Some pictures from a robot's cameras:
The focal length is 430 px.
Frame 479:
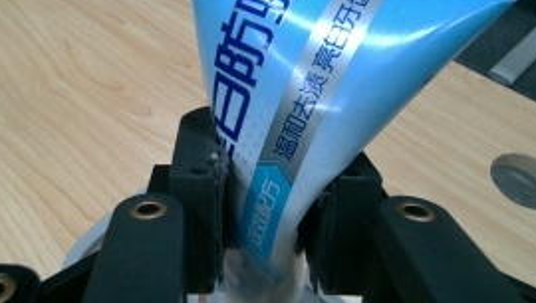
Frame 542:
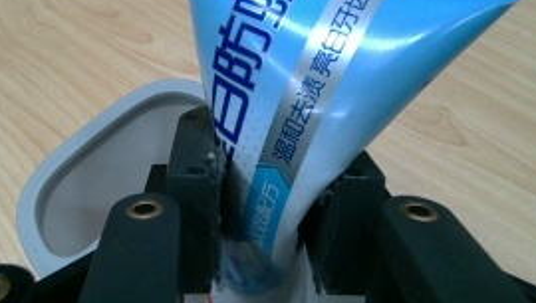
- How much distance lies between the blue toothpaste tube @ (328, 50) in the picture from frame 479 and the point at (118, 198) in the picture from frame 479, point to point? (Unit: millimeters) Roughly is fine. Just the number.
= 272
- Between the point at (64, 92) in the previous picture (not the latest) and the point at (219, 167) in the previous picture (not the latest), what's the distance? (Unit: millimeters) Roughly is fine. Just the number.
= 335
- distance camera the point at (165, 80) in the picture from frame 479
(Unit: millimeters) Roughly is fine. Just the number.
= 379
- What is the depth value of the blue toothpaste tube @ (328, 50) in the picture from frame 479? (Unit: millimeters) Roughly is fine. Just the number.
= 71
